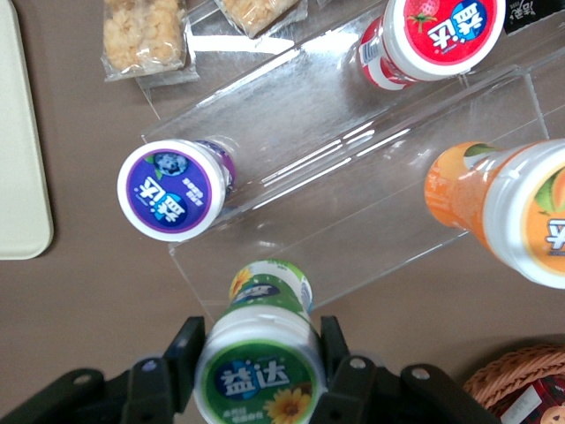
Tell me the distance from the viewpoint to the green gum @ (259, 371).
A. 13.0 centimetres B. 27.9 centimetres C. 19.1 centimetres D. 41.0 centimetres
A. 13.0 centimetres
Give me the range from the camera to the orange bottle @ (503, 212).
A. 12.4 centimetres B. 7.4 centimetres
A. 12.4 centimetres
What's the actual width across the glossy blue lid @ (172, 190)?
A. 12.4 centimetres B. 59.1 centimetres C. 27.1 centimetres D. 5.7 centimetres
D. 5.7 centimetres
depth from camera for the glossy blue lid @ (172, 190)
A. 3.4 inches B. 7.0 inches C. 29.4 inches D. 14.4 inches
B. 7.0 inches
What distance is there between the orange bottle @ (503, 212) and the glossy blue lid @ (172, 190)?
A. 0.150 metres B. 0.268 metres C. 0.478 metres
A. 0.150 metres
